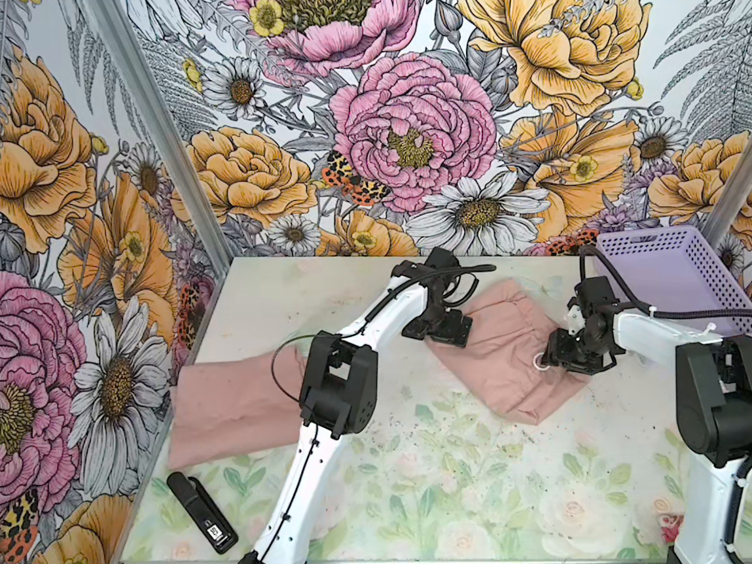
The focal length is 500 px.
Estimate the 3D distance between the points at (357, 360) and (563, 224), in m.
0.726
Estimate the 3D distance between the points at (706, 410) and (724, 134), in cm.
72.2
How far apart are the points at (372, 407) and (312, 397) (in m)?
0.084
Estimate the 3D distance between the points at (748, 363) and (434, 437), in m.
0.551
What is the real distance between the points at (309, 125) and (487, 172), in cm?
38.1
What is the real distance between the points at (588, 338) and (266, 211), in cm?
78.2
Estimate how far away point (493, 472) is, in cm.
89.9
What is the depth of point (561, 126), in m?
1.008
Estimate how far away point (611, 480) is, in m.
0.890
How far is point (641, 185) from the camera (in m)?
1.117
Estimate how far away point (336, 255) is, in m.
1.276
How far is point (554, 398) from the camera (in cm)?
97.4
